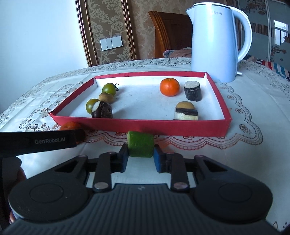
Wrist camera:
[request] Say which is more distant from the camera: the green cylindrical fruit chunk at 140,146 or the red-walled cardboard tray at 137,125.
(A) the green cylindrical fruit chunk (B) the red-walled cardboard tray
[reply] B
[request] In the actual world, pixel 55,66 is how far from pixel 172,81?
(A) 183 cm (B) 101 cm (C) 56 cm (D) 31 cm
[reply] B
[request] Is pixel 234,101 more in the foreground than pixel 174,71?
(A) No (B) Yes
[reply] B
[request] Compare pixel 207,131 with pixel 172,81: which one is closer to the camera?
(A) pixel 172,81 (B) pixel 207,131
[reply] B
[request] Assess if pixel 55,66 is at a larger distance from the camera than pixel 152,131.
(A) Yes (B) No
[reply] A
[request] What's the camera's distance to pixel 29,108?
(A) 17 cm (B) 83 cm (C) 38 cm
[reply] C
